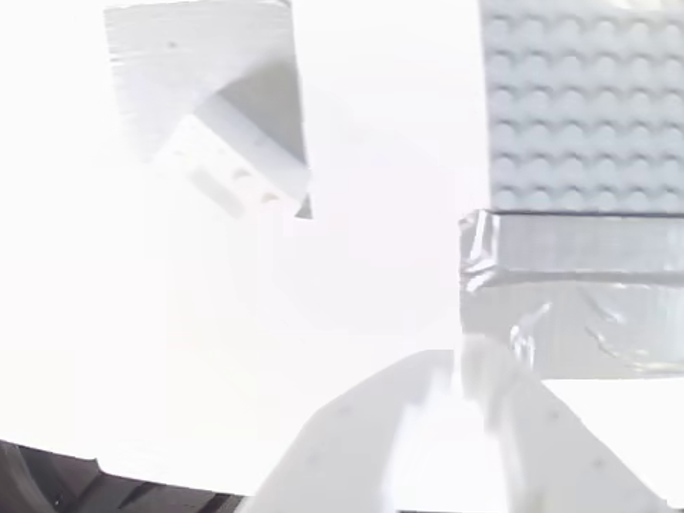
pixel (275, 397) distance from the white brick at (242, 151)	8.2 cm
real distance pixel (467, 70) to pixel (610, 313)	7.4 cm
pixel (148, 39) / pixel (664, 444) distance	18.3 cm
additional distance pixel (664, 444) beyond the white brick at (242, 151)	3.2 cm
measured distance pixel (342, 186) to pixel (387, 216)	1.3 cm
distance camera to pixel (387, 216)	19.3 cm
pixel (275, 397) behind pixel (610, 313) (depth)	3.3 cm
